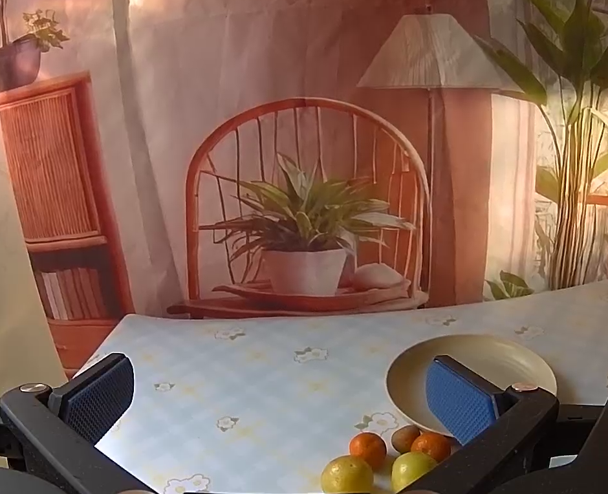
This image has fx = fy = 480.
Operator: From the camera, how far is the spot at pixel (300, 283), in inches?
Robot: 32.7 inches
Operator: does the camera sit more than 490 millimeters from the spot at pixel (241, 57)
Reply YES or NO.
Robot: YES
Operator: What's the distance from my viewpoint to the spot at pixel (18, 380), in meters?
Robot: 0.984 meters
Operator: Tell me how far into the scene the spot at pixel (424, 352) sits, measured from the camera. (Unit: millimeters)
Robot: 573 millimeters
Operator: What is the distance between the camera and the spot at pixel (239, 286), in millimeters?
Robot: 844 millimeters
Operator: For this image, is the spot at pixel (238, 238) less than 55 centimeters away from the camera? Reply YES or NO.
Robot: NO
